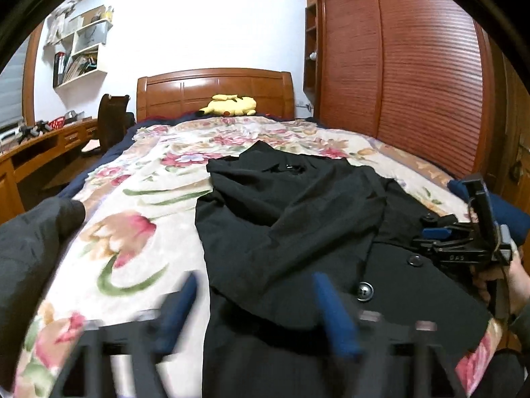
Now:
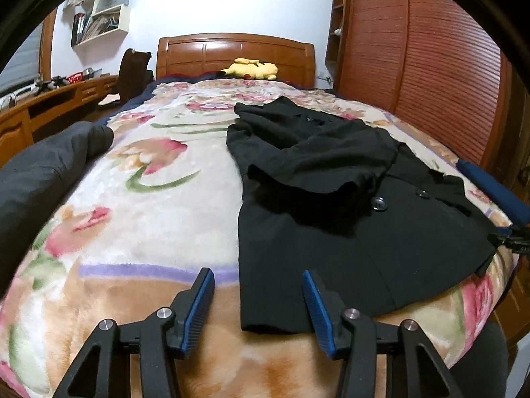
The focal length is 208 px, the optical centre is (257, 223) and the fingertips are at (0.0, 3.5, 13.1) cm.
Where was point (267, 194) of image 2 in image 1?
[234, 309]
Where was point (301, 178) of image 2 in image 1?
[272, 295]
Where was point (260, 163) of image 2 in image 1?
[223, 285]
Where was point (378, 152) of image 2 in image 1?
[364, 218]
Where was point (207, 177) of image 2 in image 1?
[175, 276]
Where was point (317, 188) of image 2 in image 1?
[290, 317]
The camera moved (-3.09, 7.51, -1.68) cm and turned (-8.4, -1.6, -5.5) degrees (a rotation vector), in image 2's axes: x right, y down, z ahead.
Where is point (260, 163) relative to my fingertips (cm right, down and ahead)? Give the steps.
Match in image 1: (223, 285)
Lens distortion: small
With the camera's turn undone = (223, 285) rotated by (8.4, 1.6, 5.5) degrees = (226, 250)
Shift in y = 250 − 163 = 87 px
Pixels from centre = 250 − 223 = 27 px
Depth = (focal length × move down − pixels from centre × move ahead) / shift = (208 × 7.51 − 27 × (-1.68)) / 87 = (1562.08 − (-45.36)) / 87 = 1607.44 / 87 = 18.5 cm
Right of the camera ≈ 0.3 cm
Down from the camera ≈ -5.5 cm
Offset = (right, down, depth) − fingertips = (0.3, -5.5, 18.5) − (0.0, 3.5, 13.1) = (0.3, -9.0, 5.4) cm
Between the fingers? no
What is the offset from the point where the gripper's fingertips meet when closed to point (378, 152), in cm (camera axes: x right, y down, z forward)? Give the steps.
Match in image 1: (364, 218)
Lens distortion: too large to triangulate
Depth by eye ≈ 25.8 cm
Right of the camera ≈ 17.8 cm
Down from the camera ≈ -10.4 cm
Offset = (right, down, depth) − fingertips = (17.8, -10.4, 25.8) − (0.0, 3.5, 13.1) = (17.8, -13.9, 12.7) cm
Between the fingers? no
